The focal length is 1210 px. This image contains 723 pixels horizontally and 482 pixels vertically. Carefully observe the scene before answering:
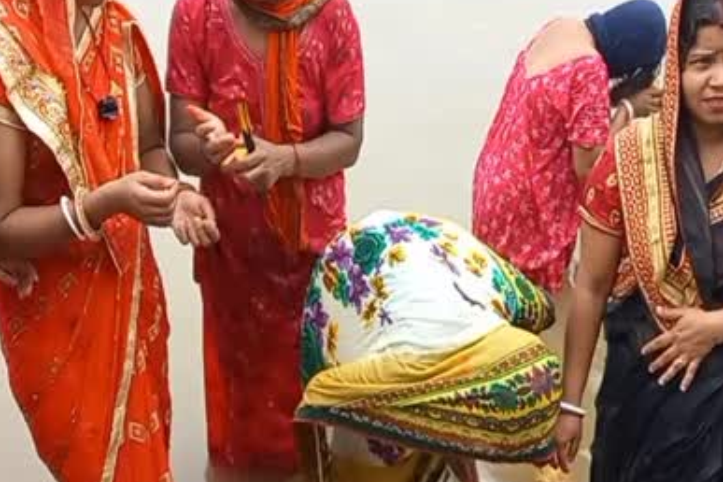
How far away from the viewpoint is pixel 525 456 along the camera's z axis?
2439mm

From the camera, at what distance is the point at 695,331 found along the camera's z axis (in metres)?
2.47

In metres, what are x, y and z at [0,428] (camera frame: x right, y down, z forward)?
(-1.12, 0.58, 3.79)

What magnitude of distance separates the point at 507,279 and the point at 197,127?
833mm

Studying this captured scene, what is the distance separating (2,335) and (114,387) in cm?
27

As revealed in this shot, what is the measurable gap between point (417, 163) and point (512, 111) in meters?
1.37

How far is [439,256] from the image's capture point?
2.44 metres

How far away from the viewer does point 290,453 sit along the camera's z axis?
3.40 meters

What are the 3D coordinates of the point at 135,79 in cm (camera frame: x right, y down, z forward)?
(-50, -36, 273)

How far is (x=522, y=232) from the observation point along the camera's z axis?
395 cm

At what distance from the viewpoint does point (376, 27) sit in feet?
20.9

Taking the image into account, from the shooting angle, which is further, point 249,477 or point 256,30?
point 249,477

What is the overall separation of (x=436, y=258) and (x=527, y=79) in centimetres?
147

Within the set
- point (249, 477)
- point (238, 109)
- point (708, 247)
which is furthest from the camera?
point (249, 477)

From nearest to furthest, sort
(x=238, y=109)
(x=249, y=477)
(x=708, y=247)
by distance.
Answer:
(x=708, y=247) → (x=238, y=109) → (x=249, y=477)

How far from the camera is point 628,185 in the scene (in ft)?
8.23

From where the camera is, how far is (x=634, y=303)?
2.66m

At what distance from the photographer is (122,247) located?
8.79ft

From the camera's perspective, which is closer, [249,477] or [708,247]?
[708,247]

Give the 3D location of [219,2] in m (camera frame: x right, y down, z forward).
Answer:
(-0.33, -0.55, 2.86)

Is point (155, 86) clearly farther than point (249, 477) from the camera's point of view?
No

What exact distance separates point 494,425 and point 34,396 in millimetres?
1010

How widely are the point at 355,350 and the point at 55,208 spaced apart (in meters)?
0.67
